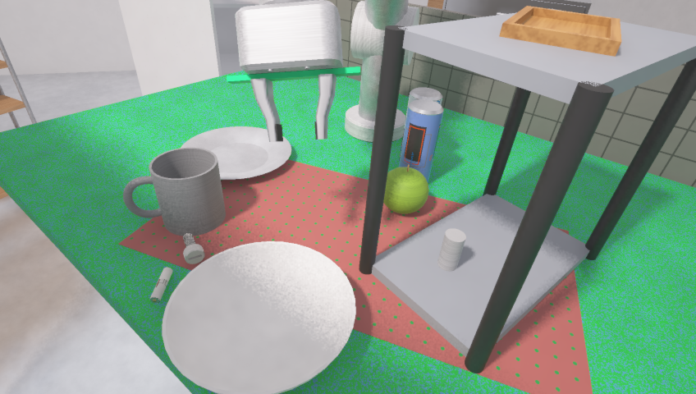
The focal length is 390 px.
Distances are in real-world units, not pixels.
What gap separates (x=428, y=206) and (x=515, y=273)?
0.302 metres

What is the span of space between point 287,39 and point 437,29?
12.9 centimetres

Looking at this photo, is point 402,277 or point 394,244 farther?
point 394,244

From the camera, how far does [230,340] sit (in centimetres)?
38.3

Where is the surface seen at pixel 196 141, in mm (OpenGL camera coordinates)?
(-269, 98, -688)

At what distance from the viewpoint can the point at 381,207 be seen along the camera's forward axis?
1.365 ft

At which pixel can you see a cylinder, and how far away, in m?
[451,249], 0.446 m

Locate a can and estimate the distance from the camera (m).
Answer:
(421, 135), 0.580 m

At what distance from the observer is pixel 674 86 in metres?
0.394

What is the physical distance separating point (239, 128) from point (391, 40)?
1.593ft

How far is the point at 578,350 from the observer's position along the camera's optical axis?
0.403 m

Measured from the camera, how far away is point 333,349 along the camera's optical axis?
0.356 meters

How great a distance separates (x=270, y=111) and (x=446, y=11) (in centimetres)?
63.7

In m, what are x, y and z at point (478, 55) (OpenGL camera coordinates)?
(0.091, 0.099, -0.270)

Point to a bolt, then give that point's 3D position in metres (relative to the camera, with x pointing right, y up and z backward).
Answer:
[192,249], at (-0.183, -0.062, -0.456)

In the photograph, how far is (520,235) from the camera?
11.10 inches

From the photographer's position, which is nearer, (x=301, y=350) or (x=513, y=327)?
(x=301, y=350)

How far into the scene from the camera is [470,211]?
1.865ft

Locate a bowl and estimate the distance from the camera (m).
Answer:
(258, 318), 0.405 m

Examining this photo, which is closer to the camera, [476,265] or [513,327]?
[513,327]

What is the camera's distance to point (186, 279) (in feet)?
1.288
